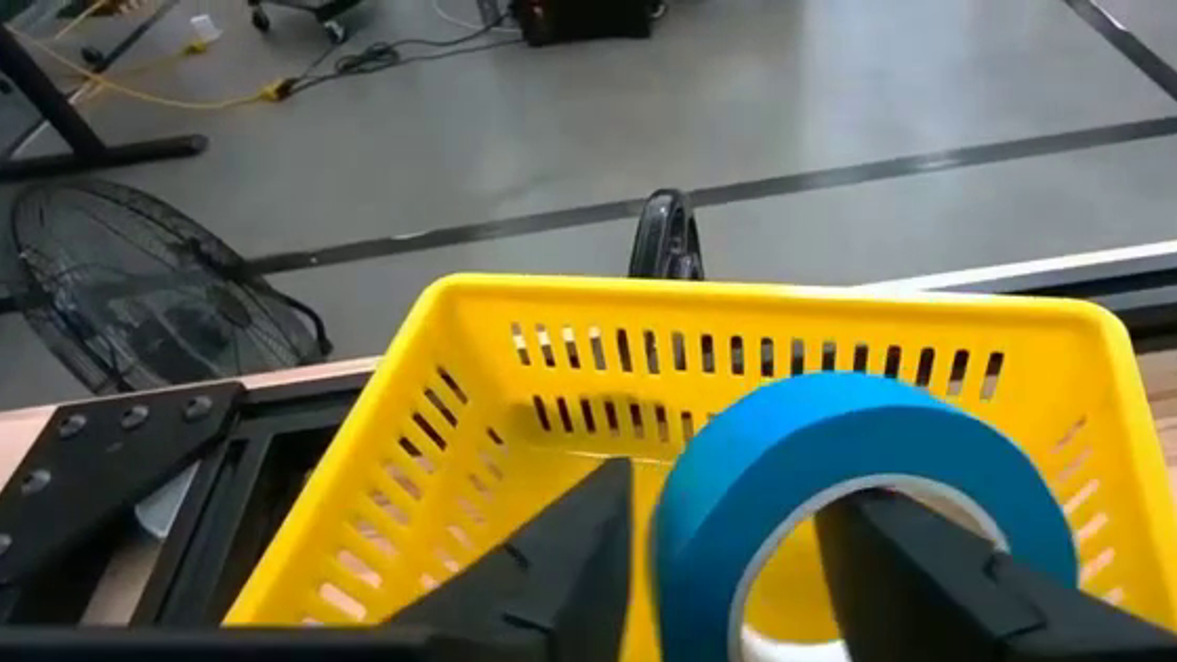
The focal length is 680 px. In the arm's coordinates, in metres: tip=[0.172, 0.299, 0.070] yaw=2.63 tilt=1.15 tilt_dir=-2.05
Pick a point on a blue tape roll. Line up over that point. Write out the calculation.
Blue tape roll: at (871, 429)
Going straight down, the gripper lands at: (728, 503)
Gap right in the picture ≈ 0.017 m
Gap up in the picture ≈ -0.008 m (as if seen from straight overhead; perspective puts the point's pixel above the landing spot)
Picture right, in the arm's axes = (cos(yaw), sin(yaw)) = (cos(2.63), sin(2.63)) = (-0.872, 0.490)
Picture up, in the arm's axes = (-sin(yaw), cos(yaw)) = (-0.490, -0.872)
Move = gap right × picture right + gap up × picture up = 0.017 × (-0.872, 0.490) + (-0.008) × (-0.490, -0.872) = (-0.011, 0.015) m
New position = tip + move = (0.172, 0.299) + (-0.011, 0.015) = (0.161, 0.314) m
Length of the move = √((-0.011)² + 0.015²) = 0.019 m
Lined up already (within 0.02 m)? 0.019 < 0.02, so yes
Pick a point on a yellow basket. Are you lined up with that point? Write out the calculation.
Yellow basket: at (492, 335)
Going straight down, the gripper lands at: (728, 503)
Gap right in the picture ≈ -0.058 m
Gap up in the picture ≈ 0.073 m
Picture right, in the arm's axes = (cos(yaw), sin(yaw)) = (cos(2.63), sin(2.63)) = (-0.872, 0.490)
Picture up, in the arm's axes = (-sin(yaw), cos(yaw)) = (-0.490, -0.872)
Move = gap right × picture right + gap up × picture up = -0.058 × (-0.872, 0.490) + 0.073 × (-0.490, -0.872) = (0.015, -0.092) m
New position = tip + move = (0.172, 0.299) + (0.015, -0.092) = (0.187, 0.207) m
Length of the move = √(0.015² + (-0.092)²) = 0.093 m
Lined up (within 0.02 m)? 0.093 ≥ 0.02, so no
